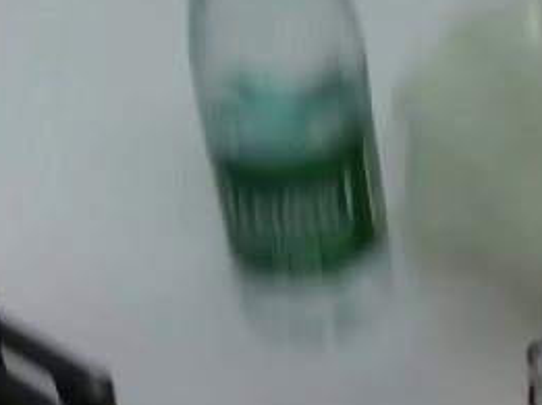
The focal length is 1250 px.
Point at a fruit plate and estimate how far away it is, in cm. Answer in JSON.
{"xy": [540, 104], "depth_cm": 52.0}
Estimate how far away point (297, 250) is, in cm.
43.2
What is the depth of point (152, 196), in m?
0.553
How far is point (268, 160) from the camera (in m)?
0.415
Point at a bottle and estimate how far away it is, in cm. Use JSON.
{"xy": [273, 28], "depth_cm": 40.0}
